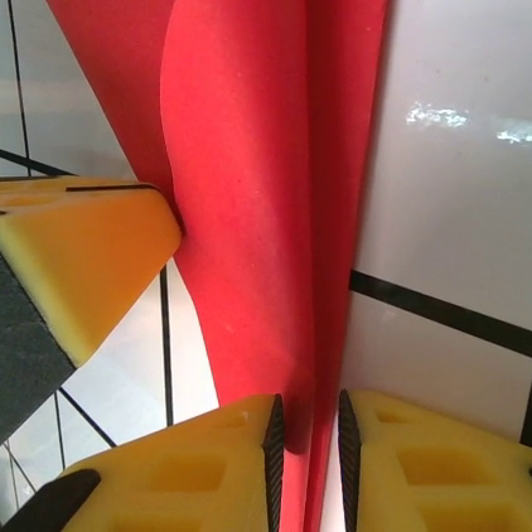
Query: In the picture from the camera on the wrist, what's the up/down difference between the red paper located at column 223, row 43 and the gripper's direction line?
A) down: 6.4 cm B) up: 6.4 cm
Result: B
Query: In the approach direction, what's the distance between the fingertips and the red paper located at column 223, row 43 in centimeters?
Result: 1.5 cm
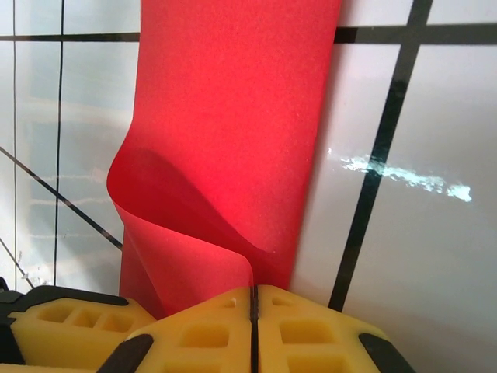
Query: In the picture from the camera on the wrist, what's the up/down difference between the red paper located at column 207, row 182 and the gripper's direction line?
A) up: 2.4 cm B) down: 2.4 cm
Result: A
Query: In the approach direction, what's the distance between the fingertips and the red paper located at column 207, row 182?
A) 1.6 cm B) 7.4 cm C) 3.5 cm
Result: C
